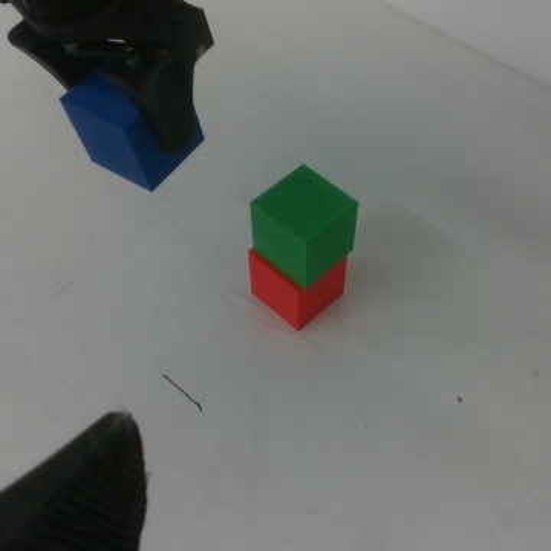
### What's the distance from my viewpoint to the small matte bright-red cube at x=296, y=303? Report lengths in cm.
about 48.3 centimetres

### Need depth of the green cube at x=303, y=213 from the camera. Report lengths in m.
about 0.435 metres

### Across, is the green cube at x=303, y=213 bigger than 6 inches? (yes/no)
no

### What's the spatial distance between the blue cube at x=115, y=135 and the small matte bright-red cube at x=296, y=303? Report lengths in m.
about 0.182 metres

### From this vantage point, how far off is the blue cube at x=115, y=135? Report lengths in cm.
about 35.1 centimetres

